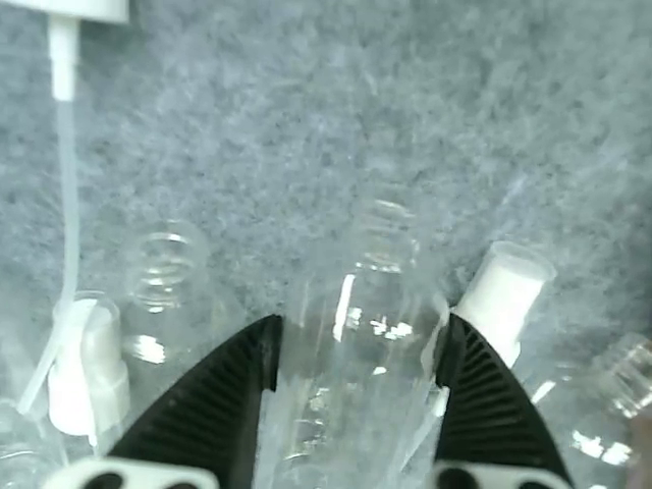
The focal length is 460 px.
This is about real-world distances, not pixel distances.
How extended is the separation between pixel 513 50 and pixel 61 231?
0.414ft

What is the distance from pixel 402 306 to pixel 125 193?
0.08 metres

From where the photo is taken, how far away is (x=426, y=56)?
0.339 ft

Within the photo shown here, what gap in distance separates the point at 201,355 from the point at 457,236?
0.09 metres

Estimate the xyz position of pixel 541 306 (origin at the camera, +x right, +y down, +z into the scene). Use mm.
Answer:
(60, 18, 135)

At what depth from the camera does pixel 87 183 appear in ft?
0.40

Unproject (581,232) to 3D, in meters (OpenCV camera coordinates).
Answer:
(0.065, -0.003, 0.123)

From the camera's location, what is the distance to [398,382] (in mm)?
140

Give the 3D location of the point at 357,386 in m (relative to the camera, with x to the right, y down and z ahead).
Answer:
(0.006, 0.043, 0.141)

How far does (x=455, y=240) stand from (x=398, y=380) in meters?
0.05

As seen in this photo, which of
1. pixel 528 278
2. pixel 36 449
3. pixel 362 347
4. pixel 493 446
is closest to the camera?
pixel 493 446

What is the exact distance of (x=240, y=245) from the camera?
129 mm

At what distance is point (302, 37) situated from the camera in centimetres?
10.3

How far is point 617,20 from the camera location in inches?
3.87

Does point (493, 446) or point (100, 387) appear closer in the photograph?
point (493, 446)

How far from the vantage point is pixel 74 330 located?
129 millimetres

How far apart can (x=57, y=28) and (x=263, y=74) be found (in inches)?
1.63

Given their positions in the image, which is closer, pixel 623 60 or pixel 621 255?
pixel 623 60

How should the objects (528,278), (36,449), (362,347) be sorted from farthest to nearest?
1. (36,449)
2. (362,347)
3. (528,278)

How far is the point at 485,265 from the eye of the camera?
0.412 feet

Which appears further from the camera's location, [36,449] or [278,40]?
[36,449]

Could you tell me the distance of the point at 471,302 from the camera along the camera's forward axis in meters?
0.12
